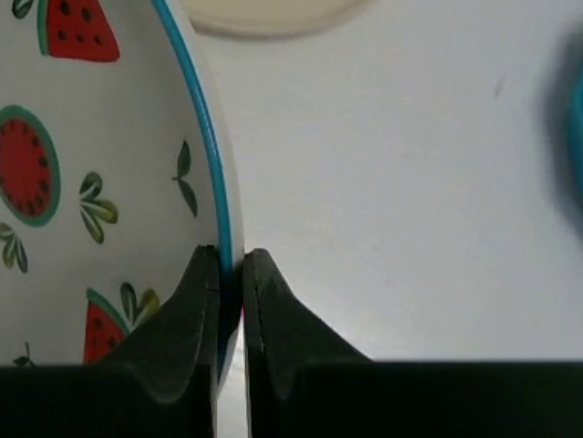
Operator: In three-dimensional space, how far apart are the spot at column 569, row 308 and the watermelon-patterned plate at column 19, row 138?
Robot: 11in
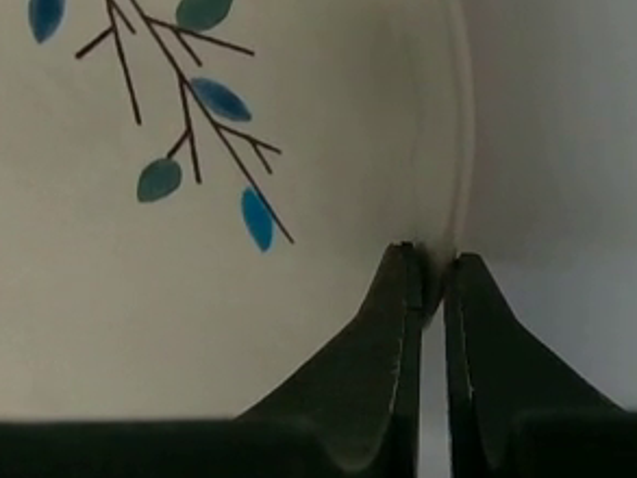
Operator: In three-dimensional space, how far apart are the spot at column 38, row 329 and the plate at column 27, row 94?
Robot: 2in
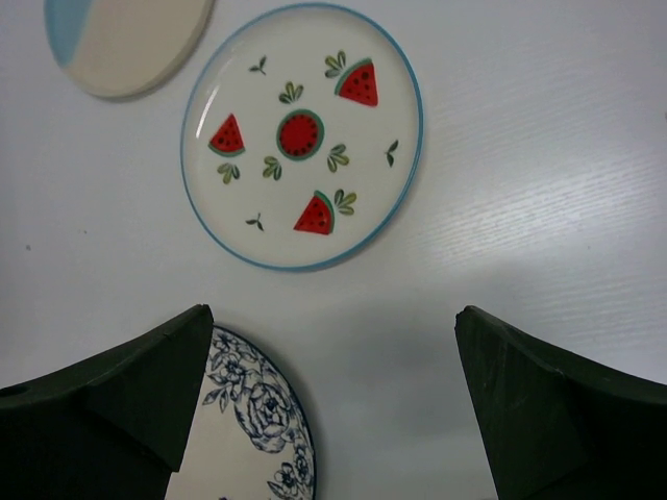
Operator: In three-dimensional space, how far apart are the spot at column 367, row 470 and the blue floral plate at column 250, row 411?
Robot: 4in
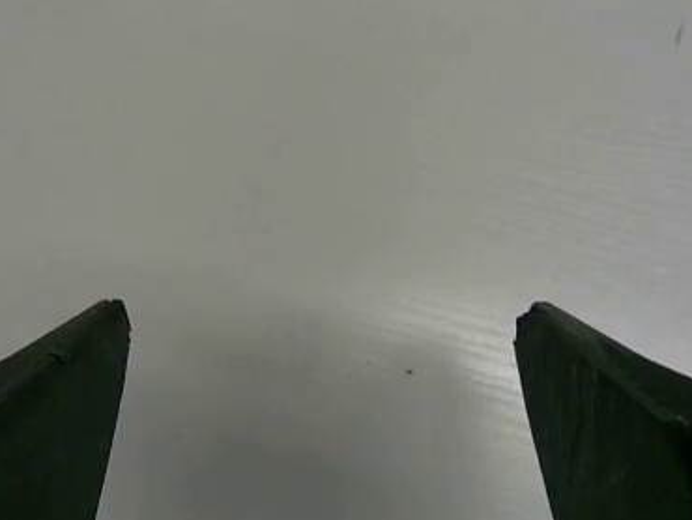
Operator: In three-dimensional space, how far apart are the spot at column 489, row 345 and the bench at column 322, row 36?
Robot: 6in
